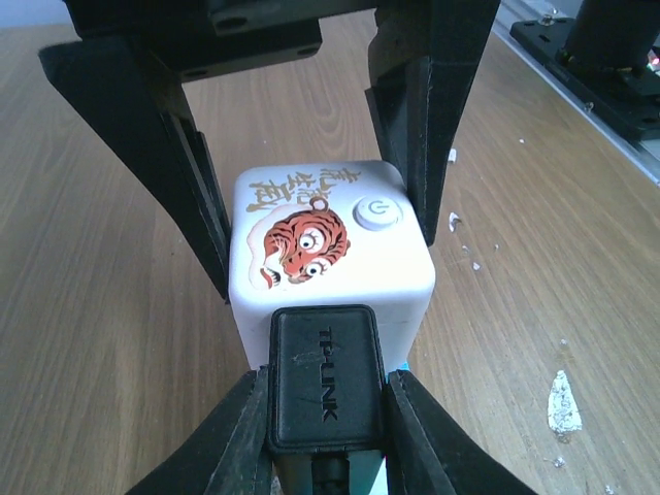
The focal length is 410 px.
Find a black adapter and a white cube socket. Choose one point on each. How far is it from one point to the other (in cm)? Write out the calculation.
Black adapter: at (326, 418), depth ≈ 8.2 cm
White cube socket: at (326, 234), depth ≈ 11.5 cm
Gap across the image ≈ 3.9 cm
Depth gap = 11.5 - 8.2 = 3.3 cm
Distance = sqrt(gap across the image^2 + depth gap^2) = sqrt(3.9^2 + 3.3^2) = 5.1 cm
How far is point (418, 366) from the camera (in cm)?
18.4
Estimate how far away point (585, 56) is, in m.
0.33
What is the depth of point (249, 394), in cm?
8.0
